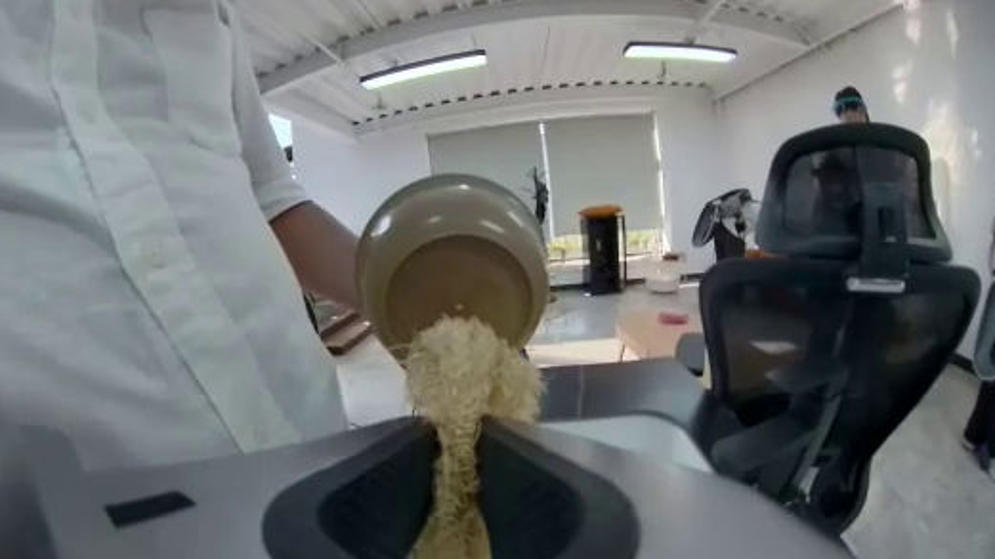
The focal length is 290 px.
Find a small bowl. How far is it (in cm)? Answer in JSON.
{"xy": [451, 243], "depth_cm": 11.3}
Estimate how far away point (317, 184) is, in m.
4.102
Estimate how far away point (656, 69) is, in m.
2.695
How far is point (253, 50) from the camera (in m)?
1.772
